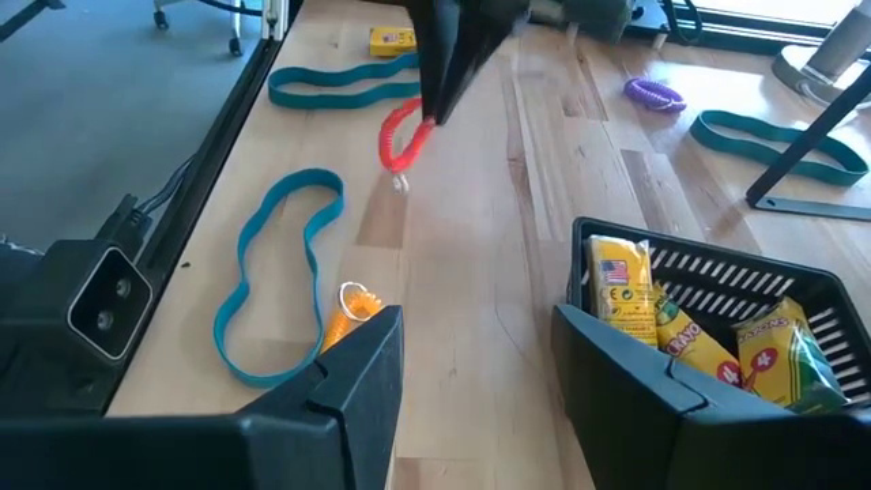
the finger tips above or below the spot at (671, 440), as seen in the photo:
above
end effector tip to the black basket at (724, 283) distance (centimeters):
21.8
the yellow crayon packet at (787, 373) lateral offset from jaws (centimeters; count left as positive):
-14.8
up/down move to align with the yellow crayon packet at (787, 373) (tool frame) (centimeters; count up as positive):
-7.1
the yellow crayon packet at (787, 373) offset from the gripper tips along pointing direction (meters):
0.072
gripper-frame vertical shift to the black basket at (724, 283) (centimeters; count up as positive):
-5.8
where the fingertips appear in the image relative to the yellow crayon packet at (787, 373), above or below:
above
